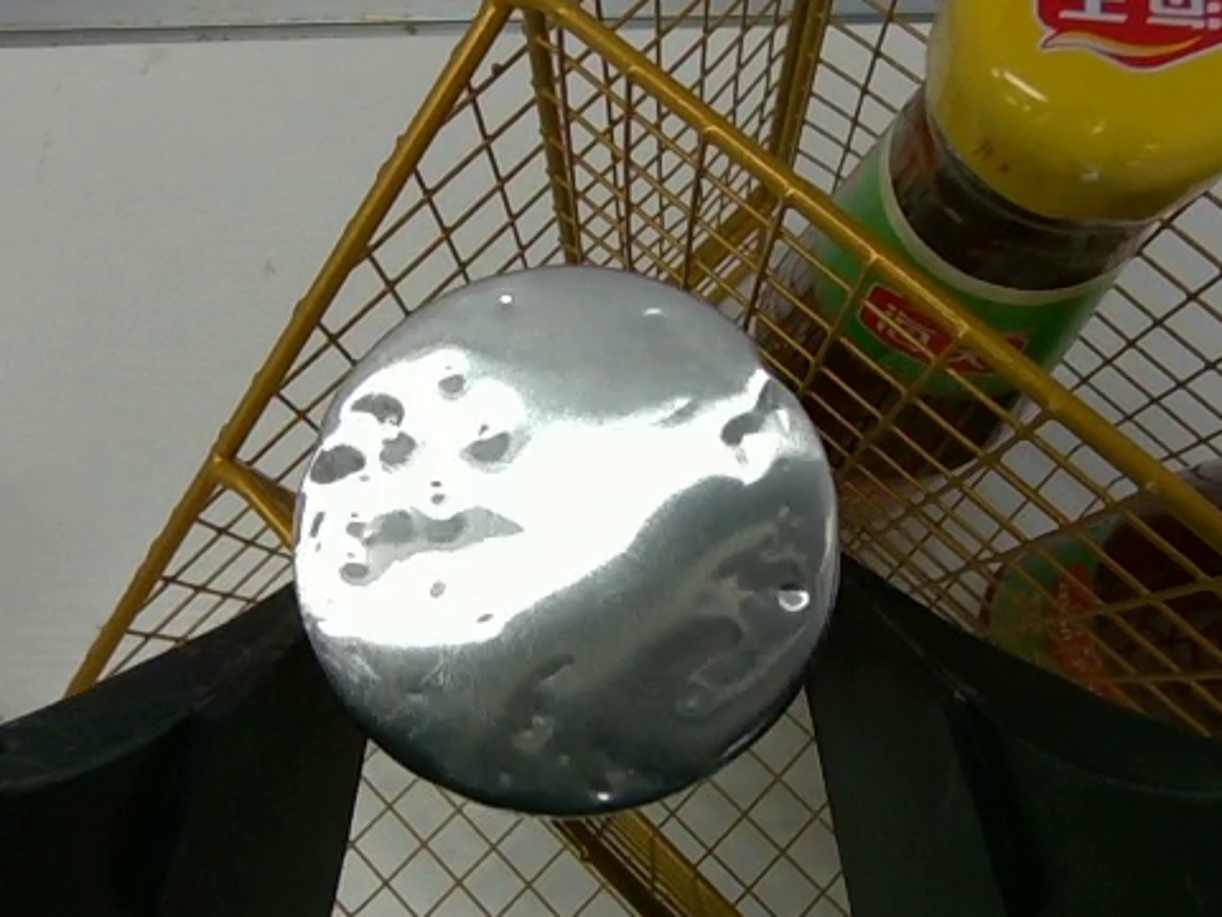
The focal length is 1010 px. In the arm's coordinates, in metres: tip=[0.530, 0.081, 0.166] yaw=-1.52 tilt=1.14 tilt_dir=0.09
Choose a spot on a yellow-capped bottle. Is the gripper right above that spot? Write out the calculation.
Yellow-capped bottle: pixel (1055, 151)
Where the gripper would land: (587, 567)
Gap right in the picture ≈ 0.050 m
Gap up in the picture ≈ 0.029 m
Picture right, in the arm's axes = (cos(yaw), sin(yaw)) = (cos(-1.52), sin(-1.52)) = (0.051, -0.999)
Picture up, in the arm's axes = (-sin(yaw), cos(yaw)) = (0.999, 0.051)
Move = gap right × picture right + gap up × picture up = 0.050 × (0.051, -0.999) + 0.029 × (0.999, 0.051) = (0.032, -0.048) m
Target = tip + move = (0.530, 0.081) + (0.032, -0.048) = (0.562, 0.033) m
Length of the move = √(0.032² + (-0.048)²) = 0.058 m
Lined up (within 0.02 m)? 0.058 ≥ 0.02, so no
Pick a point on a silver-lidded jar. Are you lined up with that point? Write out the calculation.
Silver-lidded jar: pixel (566, 508)
Where the gripper would land: (587, 567)
Gap right in the picture ≈ 0.002 m
Gap up in the picture ≈ -0.002 m
Picture right, in the arm's axes = (cos(yaw), sin(yaw)) = (cos(-1.52), sin(-1.52)) = (0.051, -0.999)
Picture up, in the arm's axes = (-sin(yaw), cos(yaw)) = (0.999, 0.051)
Move = gap right × picture right + gap up × picture up = 0.002 × (0.051, -0.999) + (-0.002) × (0.999, 0.051) = (-0.002, -0.002) m
Target = tip + move = (0.530, 0.081) + (-0.002, -0.002) = (0.528, 0.079) m
Length of the move = √((-0.002)² + (-0.002)²) = 0.003 m
Lined up (within 0.02 m)? 0.003 < 0.02, so yes
